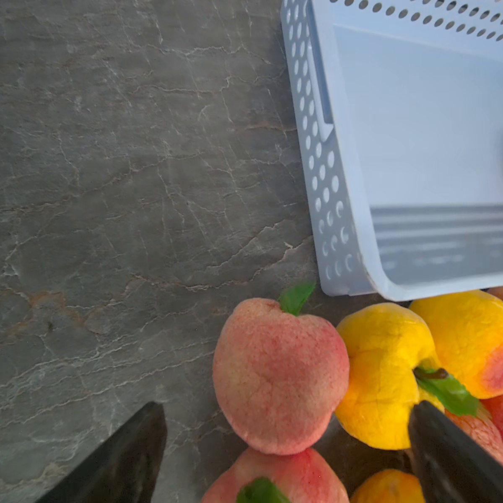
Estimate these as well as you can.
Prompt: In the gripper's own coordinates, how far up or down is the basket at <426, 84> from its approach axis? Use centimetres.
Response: Up: 10.2cm.

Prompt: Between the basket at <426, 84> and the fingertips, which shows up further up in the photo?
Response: The basket at <426, 84>.

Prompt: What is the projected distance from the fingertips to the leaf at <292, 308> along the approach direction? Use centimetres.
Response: 5.9cm.

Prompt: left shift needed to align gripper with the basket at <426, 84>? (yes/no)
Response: No.

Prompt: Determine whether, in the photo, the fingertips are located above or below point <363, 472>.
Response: Above.

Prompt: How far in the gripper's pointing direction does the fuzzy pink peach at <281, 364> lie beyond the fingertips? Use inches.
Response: 1.1in.

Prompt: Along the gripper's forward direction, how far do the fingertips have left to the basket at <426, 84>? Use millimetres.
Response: 265mm.

